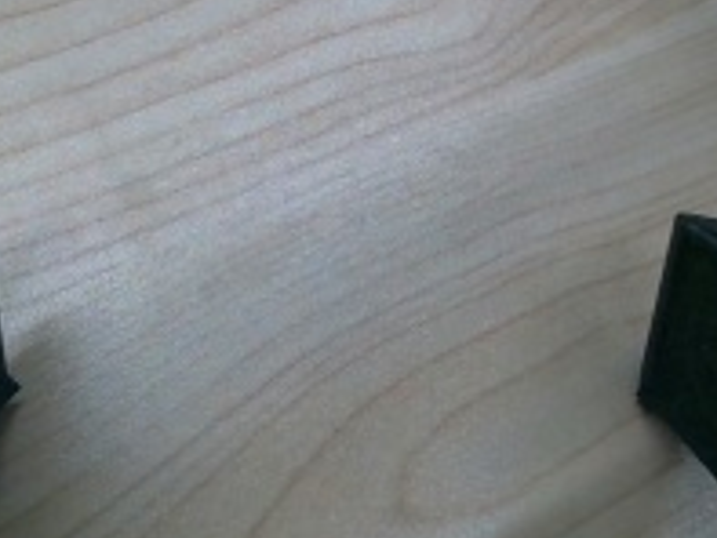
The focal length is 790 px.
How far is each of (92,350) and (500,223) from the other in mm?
63

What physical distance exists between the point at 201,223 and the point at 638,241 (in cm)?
6.6

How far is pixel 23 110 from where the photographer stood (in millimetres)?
114

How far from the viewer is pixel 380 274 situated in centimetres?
11.6

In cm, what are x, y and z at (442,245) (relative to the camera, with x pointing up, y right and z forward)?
(0.3, 1.2, 11.9)

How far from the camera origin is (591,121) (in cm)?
13.2

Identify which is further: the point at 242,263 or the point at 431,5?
the point at 431,5

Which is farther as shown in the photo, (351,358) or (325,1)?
(325,1)

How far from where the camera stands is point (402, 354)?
0.112m

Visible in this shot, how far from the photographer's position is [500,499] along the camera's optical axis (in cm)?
10.7

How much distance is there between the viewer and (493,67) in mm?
133

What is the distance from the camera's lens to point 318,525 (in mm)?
101

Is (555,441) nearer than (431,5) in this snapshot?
Yes

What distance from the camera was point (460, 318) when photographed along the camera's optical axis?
0.380 ft

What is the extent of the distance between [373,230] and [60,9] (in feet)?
0.200

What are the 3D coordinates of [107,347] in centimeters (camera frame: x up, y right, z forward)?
(-1.1, -3.4, 10.5)

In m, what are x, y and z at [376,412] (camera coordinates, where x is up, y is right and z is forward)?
(-0.020, 0.002, 0.108)

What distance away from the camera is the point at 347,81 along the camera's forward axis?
0.127 meters

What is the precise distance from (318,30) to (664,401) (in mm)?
76

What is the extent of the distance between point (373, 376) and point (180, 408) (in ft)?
0.088
